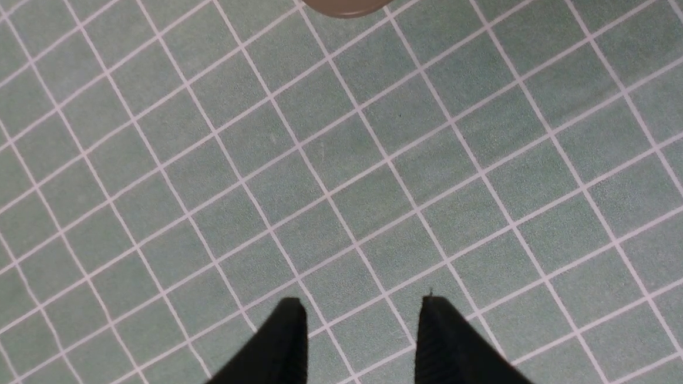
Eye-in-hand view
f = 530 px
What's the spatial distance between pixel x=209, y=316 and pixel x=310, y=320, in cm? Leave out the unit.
7.5

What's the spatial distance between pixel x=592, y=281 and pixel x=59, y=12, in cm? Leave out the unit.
41.3

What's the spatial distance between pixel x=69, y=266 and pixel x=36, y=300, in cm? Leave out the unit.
4.0

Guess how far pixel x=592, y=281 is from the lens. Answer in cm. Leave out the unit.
33.2

